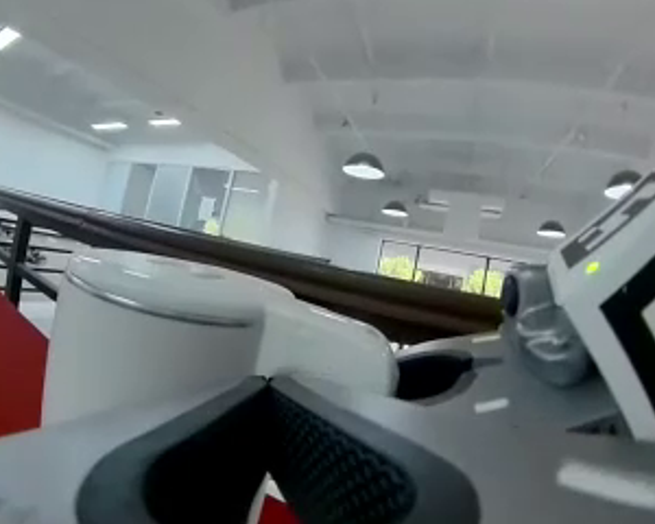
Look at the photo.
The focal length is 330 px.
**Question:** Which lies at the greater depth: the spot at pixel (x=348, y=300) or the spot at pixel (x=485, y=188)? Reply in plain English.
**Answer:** Farther: the spot at pixel (x=485, y=188)

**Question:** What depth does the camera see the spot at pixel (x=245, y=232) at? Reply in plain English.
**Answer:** 16.1 ft from the camera.

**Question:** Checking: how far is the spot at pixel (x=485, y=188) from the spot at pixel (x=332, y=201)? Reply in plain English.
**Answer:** I get 8.9 ft.

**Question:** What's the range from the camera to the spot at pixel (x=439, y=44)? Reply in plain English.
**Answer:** About 10.1 ft from the camera.

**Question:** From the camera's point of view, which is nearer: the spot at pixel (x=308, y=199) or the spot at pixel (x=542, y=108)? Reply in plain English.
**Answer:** The spot at pixel (x=542, y=108), it seems.

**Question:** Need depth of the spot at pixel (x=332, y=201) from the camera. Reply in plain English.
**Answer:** Roughly 19.7 ft.

